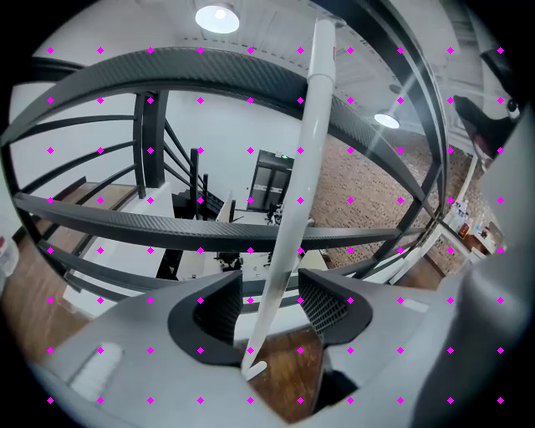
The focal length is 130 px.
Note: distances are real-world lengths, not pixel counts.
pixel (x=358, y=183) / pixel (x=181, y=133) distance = 21.3ft
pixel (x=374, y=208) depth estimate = 9.7ft
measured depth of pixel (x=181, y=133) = 12.3ft
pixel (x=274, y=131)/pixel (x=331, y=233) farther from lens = pixel (x=274, y=131)
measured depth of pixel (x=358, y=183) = 11.4ft
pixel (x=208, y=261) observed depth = 11.2ft
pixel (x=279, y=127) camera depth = 15.6ft
